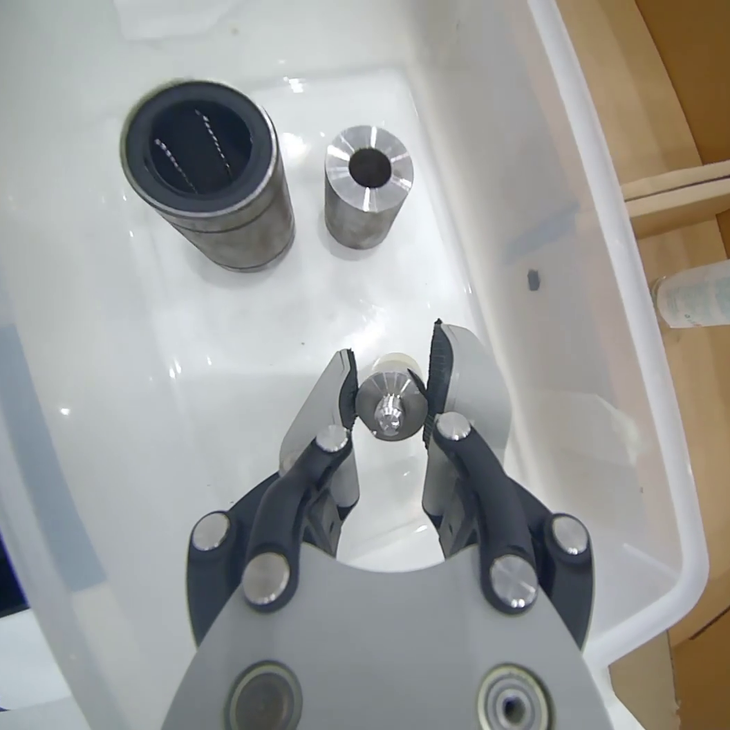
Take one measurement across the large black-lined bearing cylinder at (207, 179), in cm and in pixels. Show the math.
True size ≈ 5.0 cm
Endpoints: (170, 222), (266, 115)
Size in pixels = √((266 - 170)² + (222 - 115)²) = 144 px
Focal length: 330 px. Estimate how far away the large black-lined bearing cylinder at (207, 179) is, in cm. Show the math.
Depth = focal length × true size / size in pixels = 330 × 5.0 / 144 = 11.5 cm
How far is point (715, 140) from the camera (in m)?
0.23
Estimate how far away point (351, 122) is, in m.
0.19
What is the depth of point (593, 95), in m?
0.22
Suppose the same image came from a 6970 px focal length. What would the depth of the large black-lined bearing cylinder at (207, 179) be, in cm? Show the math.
Depth = focal length × true size / size in pixels = 6970 × 5.0 / 144 = 242.0 cm
